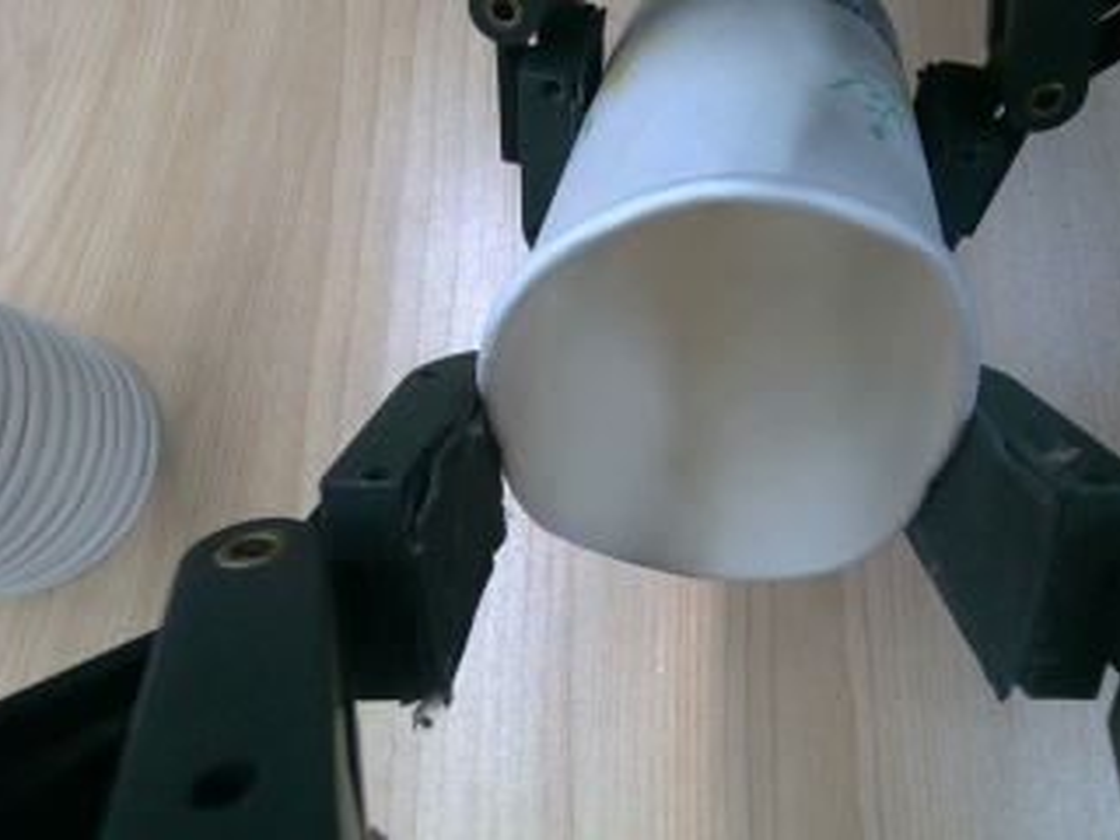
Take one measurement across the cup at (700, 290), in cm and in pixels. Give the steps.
Physical size ≈ 4.7 cm
Opposite edges: (509, 290), (964, 290)
Size in pixels = 964 − 509 = 455 px
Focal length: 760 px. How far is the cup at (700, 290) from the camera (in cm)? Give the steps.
Depth = focal length × physical size / size in pixels = 760 × 4.7 / 455 = 7.9 cm
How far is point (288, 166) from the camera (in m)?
0.227
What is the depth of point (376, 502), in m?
0.071
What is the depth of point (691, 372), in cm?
8.7
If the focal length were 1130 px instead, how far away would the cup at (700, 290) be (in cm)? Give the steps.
Depth = focal length × physical size / size in pixels = 1130 × 4.7 / 455 = 11.7 cm
